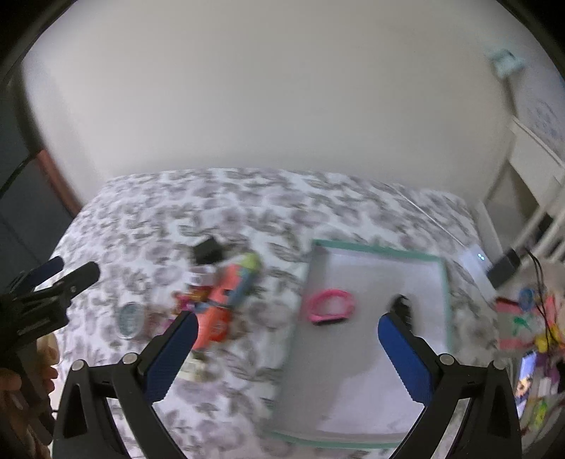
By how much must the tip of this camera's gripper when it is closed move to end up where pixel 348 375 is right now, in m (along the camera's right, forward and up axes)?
(0.080, 0.114, -0.130)

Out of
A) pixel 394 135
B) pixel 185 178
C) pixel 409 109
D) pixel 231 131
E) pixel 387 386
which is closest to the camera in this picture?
pixel 387 386

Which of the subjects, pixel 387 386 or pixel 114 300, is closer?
pixel 387 386

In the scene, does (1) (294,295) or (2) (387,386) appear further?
(1) (294,295)

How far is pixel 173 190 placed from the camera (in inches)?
20.71

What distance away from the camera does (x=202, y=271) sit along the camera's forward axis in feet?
1.102

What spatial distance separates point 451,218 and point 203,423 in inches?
24.07

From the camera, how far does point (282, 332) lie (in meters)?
0.293

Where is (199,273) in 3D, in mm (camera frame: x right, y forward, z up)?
(-127, 300, -36)

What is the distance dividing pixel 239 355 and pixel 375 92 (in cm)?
54.0

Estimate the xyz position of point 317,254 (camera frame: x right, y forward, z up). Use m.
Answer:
(0.052, 0.360, -0.010)

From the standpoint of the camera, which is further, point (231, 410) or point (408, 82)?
point (408, 82)

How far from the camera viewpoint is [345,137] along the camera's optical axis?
437 millimetres

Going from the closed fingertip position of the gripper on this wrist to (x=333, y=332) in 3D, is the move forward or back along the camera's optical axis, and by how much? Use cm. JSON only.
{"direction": "forward", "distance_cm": 15.3}

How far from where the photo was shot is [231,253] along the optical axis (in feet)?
1.257

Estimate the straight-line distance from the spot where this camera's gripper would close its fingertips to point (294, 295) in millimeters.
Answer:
201

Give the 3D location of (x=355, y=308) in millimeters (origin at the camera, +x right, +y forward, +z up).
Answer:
(102, 300, -87)

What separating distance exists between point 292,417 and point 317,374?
0.069 m

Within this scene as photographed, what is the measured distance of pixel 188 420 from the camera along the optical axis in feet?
0.696

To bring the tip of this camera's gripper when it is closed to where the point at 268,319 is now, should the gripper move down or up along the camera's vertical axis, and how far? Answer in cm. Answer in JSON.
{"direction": "down", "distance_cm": 6.6}

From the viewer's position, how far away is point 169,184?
0.550m

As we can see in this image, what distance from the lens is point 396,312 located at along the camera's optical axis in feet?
0.872

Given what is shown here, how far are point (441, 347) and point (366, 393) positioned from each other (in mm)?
134

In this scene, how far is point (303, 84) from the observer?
1.197 feet

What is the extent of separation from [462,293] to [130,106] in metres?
0.975

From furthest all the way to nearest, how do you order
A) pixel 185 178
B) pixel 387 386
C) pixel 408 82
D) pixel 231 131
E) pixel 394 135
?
pixel 185 178, pixel 231 131, pixel 394 135, pixel 408 82, pixel 387 386

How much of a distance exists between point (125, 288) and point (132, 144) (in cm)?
53.4
